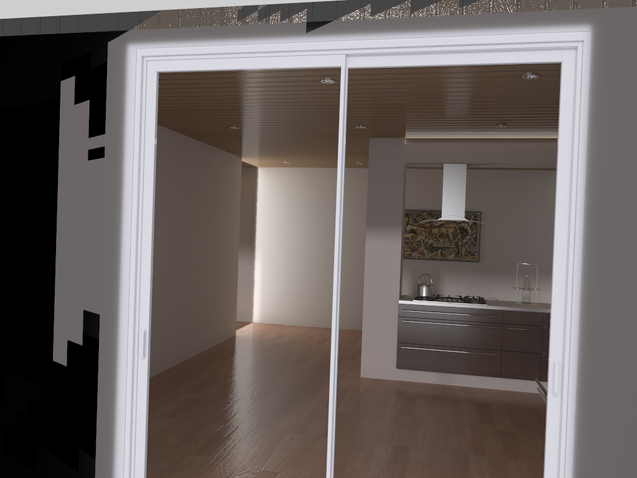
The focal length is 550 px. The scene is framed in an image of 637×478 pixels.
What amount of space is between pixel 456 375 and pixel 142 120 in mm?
4432

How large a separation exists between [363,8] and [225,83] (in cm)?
160

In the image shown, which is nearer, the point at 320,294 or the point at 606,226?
the point at 606,226

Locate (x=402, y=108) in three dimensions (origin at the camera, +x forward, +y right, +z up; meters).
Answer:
(4.68, 0.72, 1.11)

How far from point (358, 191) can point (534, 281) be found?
3.13m

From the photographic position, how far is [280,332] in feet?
28.9

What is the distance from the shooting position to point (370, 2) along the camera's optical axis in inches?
108

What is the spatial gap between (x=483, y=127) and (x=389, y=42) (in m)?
2.92

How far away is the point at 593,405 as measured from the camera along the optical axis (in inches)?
99.8

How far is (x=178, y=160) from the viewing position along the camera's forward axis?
6.35 metres

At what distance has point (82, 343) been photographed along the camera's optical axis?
3.10 m

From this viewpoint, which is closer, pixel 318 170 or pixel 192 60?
pixel 192 60

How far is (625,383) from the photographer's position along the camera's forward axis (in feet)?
8.22

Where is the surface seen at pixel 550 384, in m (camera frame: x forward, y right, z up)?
(2.63, 1.10, -0.69)

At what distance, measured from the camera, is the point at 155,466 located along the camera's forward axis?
3.75 meters

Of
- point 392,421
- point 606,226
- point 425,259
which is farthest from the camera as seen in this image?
point 425,259

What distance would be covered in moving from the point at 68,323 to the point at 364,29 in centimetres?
227

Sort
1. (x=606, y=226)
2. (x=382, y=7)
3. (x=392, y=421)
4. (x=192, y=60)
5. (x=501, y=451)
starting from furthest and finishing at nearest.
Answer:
(x=392, y=421) > (x=501, y=451) > (x=192, y=60) > (x=382, y=7) > (x=606, y=226)

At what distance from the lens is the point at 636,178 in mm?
2490

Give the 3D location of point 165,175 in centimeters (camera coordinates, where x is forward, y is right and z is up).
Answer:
(606, -168, 70)

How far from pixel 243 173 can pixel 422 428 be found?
606cm

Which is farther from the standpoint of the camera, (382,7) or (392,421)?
(392,421)

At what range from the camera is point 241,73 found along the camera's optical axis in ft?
12.4
